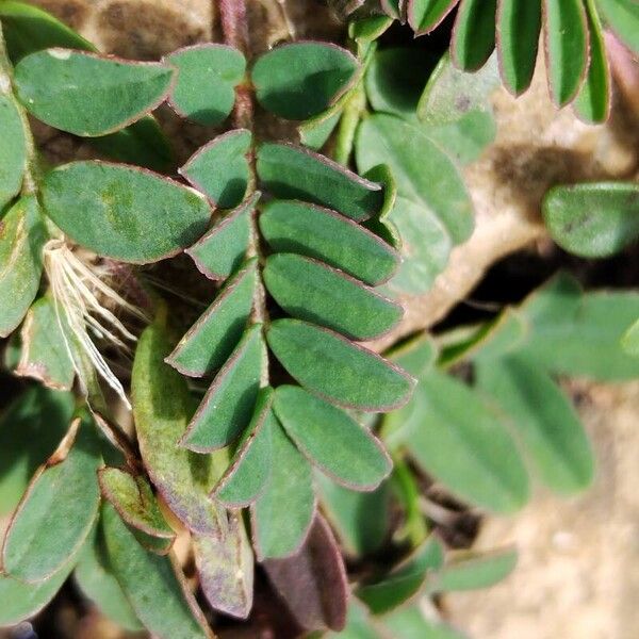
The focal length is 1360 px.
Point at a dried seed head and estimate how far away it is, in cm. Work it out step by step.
Position in the image: (86, 311)
Endpoints: (56, 239), (127, 407)
Span in the image = √((127 − 56)² + (407 − 239)²) = 182 px
Real span ≈ 1.1 cm
Distance from the camera = focal length × real span ÷ span in the image = 1360 × 1.1 ÷ 182 = 8.2 cm
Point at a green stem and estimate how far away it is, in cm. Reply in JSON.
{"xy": [409, 502], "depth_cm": 10.8}
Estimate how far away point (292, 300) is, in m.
0.08
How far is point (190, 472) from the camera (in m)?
0.08
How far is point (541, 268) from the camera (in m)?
0.11
